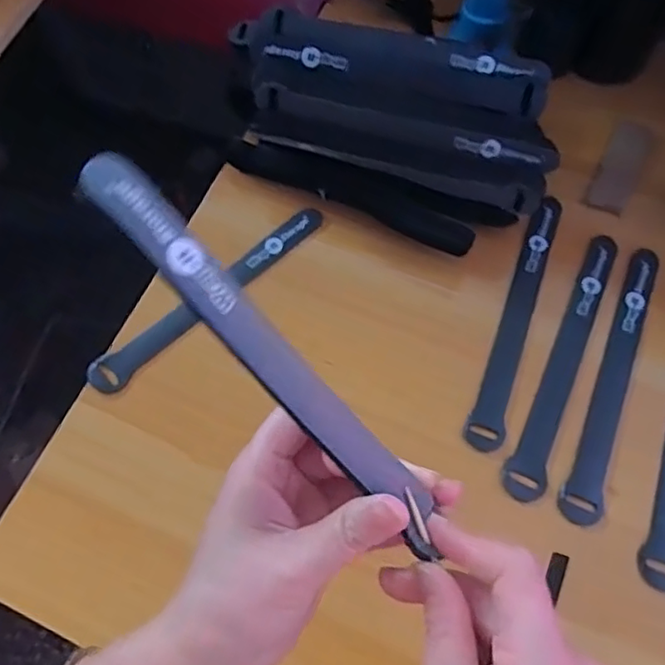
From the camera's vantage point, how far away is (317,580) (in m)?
0.239

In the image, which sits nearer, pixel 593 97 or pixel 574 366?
pixel 574 366

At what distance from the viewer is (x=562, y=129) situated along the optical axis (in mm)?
502

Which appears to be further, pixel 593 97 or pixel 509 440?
pixel 593 97

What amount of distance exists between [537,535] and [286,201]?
31.4cm

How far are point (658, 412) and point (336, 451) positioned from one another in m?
0.267

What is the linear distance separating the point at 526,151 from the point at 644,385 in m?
0.173

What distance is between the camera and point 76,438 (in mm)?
397

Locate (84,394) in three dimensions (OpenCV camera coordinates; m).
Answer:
(-0.165, 0.041, 0.403)

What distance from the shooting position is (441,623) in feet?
0.756

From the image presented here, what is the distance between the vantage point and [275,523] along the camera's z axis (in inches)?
9.73

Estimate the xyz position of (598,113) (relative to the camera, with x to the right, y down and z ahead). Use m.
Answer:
(0.226, -0.185, 0.513)

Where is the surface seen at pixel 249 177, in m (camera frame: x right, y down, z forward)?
(-0.067, -0.126, 0.492)

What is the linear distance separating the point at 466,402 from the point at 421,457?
48 mm

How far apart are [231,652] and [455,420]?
0.208 meters

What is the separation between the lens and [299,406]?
23.0cm

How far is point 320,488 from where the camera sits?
27.0 cm

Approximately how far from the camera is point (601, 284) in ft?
1.416

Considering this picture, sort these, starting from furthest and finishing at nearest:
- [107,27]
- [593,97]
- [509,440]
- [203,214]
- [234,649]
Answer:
[107,27]
[593,97]
[203,214]
[509,440]
[234,649]

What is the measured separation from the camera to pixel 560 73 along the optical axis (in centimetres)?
52.7

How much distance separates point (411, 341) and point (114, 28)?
94.7 cm

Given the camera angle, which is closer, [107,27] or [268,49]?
[268,49]

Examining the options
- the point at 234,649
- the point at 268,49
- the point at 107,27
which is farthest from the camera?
the point at 107,27
